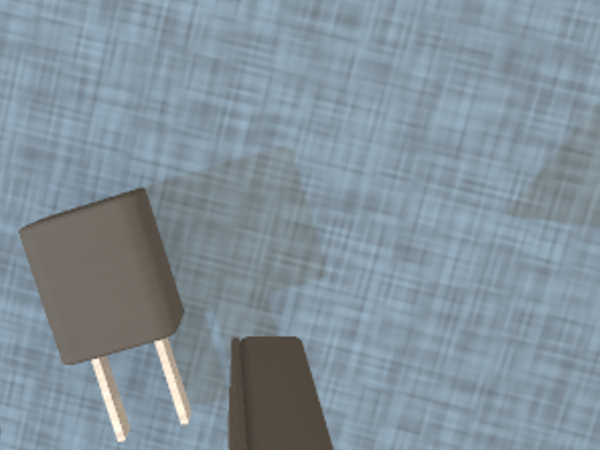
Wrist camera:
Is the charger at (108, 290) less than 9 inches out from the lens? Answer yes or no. yes
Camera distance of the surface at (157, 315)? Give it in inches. 5.8 inches
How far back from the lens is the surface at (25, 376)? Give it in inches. 6.7 inches
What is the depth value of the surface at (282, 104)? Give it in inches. 6.5 inches
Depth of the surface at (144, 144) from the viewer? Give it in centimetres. 16.5 centimetres
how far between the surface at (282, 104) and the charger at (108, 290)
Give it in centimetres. 5.0 centimetres
